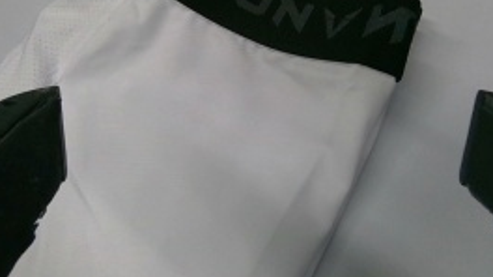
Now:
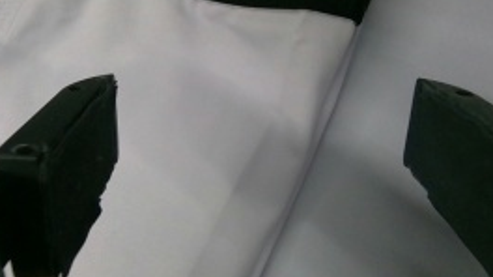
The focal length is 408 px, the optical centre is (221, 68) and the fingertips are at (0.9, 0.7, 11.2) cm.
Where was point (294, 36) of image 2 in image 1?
[346, 84]
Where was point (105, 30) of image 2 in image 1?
[173, 61]
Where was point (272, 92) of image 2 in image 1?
[322, 128]
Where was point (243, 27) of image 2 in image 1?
[299, 72]
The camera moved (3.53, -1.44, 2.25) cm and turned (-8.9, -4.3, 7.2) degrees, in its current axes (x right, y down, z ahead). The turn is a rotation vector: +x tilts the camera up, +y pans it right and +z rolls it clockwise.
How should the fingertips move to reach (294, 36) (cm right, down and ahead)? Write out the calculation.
In image 1: (346, 84)
Lens distortion: small
With the camera's turn undone = (346, 84) rotated by (8.9, 4.3, -7.2) degrees = (379, 2)
Shift in x = 379 - 294 = 85 px
Pixels from centre = 379 - 221 = 158 px
Depth = (focal length · move right - pixels from centre · move ahead) / shift = (408 · 3.53 - 158 · 2.25) / 85 = (1440.24 - 355.5) / 85 = 1084.74 / 85 = 12.8 cm
Right of the camera = (x - centre x) · depth / focal length = (294 - 221) · 12.8 / 408 = 2.3 cm
Down from the camera = (y - centre y) · depth / focal length = (36 - 68) · 12.8 / 408 = -1.0 cm
From the fingertips = (right, down, depth) - fingertips = (2.3, -1.0, 12.8) - (0.9, 0.7, 11.2) = (1.4, -1.7, 1.6) cm
If I closed now, would that point be between the fingertips? no
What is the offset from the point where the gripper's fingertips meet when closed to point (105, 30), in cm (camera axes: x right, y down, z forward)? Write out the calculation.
In image 1: (173, 61)
Lens distortion: small
With the camera's turn undone = (173, 61) rotated by (8.9, 4.3, -7.2) degrees = (199, 2)
Shift in x = 199 - 105 = 94 px
Pixels from centre = 199 - 221 = -22 px
Depth = (focal length · move right - pixels from centre · move ahead) / shift = (408 · 3.53 - (-22) · 2.25) / 94 = (1440.24 - (-49.5)) / 94 = 1489.74 / 94 = 15.8 cm
Right of the camera = (x - centre x) · depth / focal length = (105 - 221) · 15.8 / 408 = -4.5 cm
Down from the camera = (y - centre y) · depth / focal length = (30 - 68) · 15.8 / 408 = -1.5 cm
From the fingertips = (right, down, depth) - fingertips = (-4.5, -1.5, 15.8) - (0.9, 0.7, 11.2) = (-5.4, -2.2, 4.6) cm
If I closed now, would that point be between the fingertips? no
